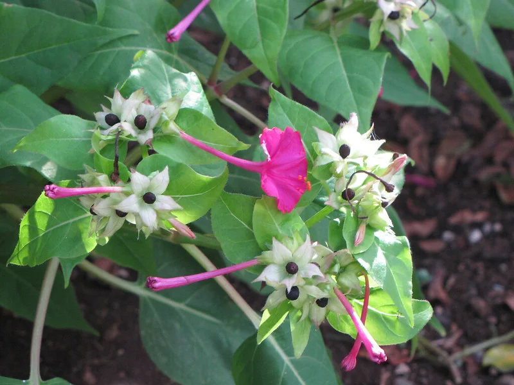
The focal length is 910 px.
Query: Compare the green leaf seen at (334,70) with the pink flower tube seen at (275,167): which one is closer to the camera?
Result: The pink flower tube
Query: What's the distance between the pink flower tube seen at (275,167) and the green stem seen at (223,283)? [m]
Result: Around 0.076 metres
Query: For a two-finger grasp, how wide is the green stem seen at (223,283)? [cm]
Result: Around 0.3 centimetres
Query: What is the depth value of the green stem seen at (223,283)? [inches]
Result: Around 13.3 inches
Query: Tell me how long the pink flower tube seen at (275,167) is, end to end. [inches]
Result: Around 1.7 inches
